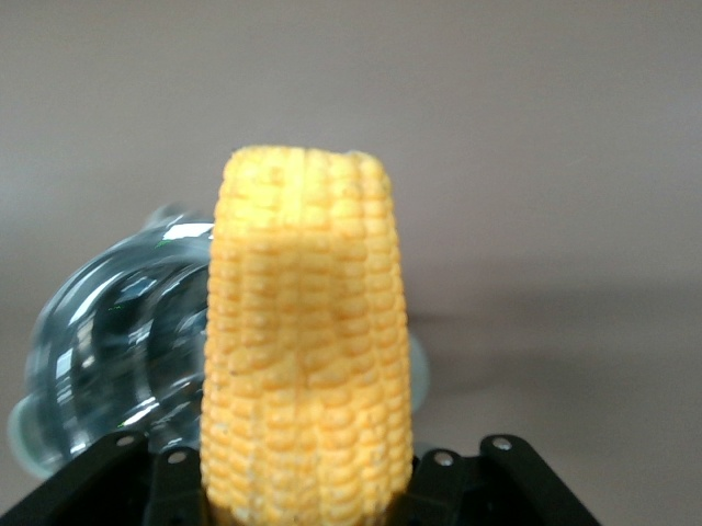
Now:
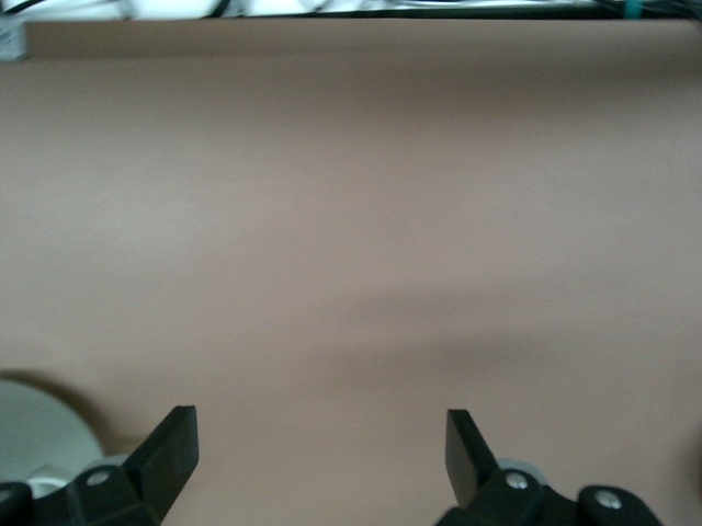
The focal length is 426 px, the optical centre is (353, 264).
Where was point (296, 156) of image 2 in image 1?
out of view
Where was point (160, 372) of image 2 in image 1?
[451, 221]
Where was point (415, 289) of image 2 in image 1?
out of view
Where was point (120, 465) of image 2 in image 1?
on the gripper
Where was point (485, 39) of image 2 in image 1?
out of view
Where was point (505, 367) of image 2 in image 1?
out of view
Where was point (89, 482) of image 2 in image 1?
on the gripper
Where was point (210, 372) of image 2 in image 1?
[517, 224]
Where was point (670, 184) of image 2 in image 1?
out of view
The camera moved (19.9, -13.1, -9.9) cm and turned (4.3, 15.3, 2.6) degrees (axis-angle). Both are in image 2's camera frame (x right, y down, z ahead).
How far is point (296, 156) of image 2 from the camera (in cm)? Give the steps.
In image 1: out of view, so can't triangulate
Estimated depth ≈ 47.5 cm
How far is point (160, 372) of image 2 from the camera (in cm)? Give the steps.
In image 1: (451, 221)
Lens distortion: small
Without the rotation = (451, 221) rotated by (-4.3, -15.3, -2.6) degrees = (334, 252)
Shift in x = 334 - 160 = 174 px
Pixels from centre = 334 - 353 = -19 px
Depth = (focal length · move right - pixels from centre · move ahead) / shift = (426 · 19.9 - (-19) · (-9.9)) / 174 = (8477.4 - 188.1) / 174 = 8289.3 / 174 = 47.6 cm
